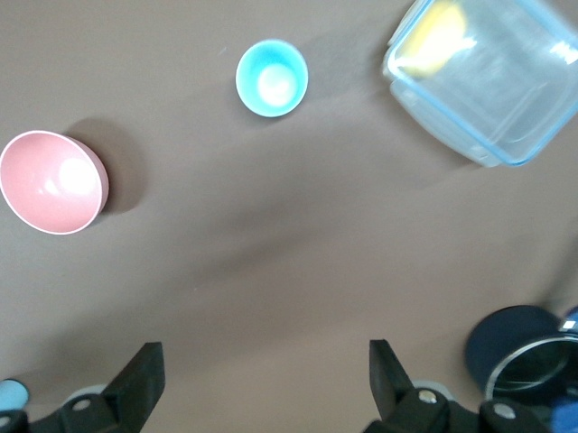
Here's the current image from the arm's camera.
Question: what's the real distance pixel (295, 248) to pixel (289, 23)
[cm]
Answer: roughly 29.6 cm

Question: How far apart, point to point, are pixel (286, 141) and pixel (20, 254) in cm?
Answer: roughly 44.9 cm

Question: which is nearer, pixel (20, 254) or pixel (289, 23)
Answer: pixel (289, 23)

